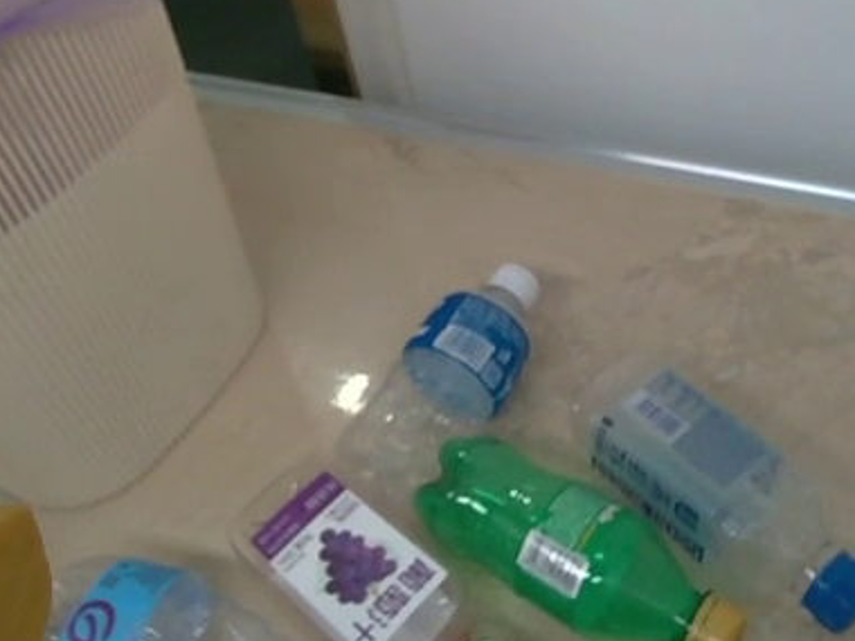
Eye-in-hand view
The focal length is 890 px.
If the grape-label bottle at 358,576 were packed so it is in the same image column as the green bottle at 572,543, would that mean pushing it left?
A) yes B) no
Answer: B
For a person standing opposite the camera and facing it, which side of the green bottle at 572,543 is the grape-label bottle at 358,576 on from their point of view, left or right?
A) left B) right
Answer: B
